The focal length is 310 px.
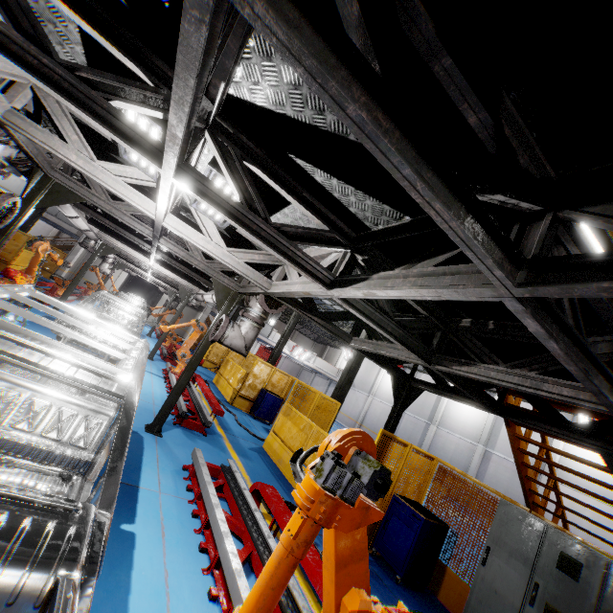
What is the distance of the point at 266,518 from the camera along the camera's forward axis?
5.33 metres

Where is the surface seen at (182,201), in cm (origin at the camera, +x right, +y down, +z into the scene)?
(-227, -192, 560)

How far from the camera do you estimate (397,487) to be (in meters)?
6.67

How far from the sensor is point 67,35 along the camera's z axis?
9.73ft

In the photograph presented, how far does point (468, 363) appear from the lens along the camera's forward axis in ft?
13.0

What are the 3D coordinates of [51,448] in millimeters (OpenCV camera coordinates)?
(-2559, 1426, 3072)

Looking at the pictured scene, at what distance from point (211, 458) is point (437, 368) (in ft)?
16.7

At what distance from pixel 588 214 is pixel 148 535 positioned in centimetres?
497

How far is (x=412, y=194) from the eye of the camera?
4.80ft

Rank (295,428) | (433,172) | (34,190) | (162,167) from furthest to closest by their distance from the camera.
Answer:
(295,428) → (34,190) → (162,167) → (433,172)

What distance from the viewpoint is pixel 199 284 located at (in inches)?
414

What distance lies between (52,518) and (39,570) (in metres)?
0.21

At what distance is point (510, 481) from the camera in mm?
19297

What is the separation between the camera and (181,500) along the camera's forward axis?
4.55 metres

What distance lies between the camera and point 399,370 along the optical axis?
270 inches

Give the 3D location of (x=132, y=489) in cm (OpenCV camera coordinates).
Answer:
(-238, 251, 420)

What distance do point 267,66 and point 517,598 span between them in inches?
284

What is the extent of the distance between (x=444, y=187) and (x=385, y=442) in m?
6.13

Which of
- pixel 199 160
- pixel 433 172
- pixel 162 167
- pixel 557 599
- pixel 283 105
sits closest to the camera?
pixel 433 172

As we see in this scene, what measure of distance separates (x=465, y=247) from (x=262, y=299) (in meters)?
4.42

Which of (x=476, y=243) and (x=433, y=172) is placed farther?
(x=476, y=243)

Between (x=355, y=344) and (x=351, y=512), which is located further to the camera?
(x=355, y=344)

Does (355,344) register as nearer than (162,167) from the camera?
No
